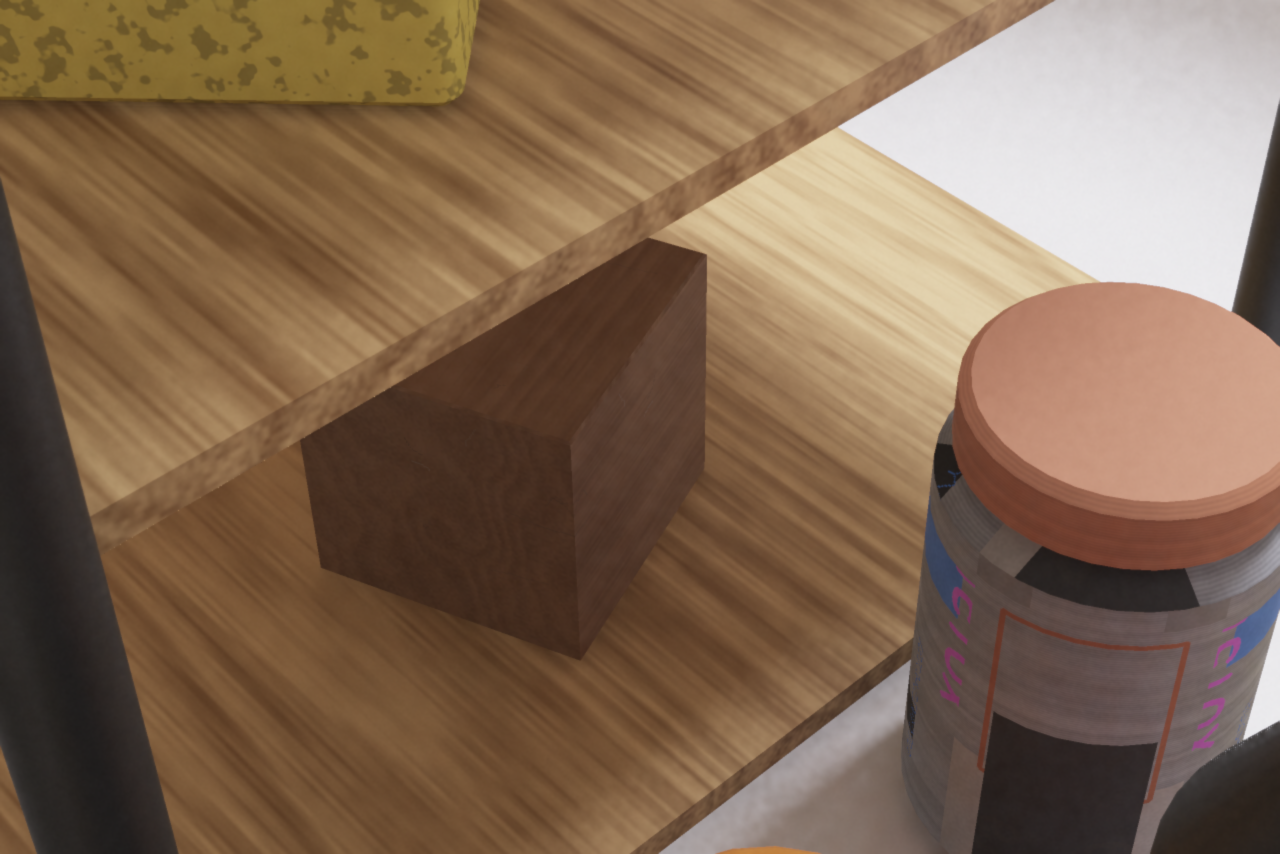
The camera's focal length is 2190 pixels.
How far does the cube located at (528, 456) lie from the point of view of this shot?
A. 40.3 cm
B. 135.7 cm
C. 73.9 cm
A. 40.3 cm
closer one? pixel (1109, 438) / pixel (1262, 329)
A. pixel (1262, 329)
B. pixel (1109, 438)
B. pixel (1109, 438)
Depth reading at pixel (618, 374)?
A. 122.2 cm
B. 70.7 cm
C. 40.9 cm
C. 40.9 cm
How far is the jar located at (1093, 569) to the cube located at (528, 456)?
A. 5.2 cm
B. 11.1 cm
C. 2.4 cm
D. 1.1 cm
B. 11.1 cm
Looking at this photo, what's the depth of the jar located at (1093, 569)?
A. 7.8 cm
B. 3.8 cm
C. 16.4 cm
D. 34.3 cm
D. 34.3 cm
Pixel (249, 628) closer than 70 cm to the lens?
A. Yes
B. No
A. Yes
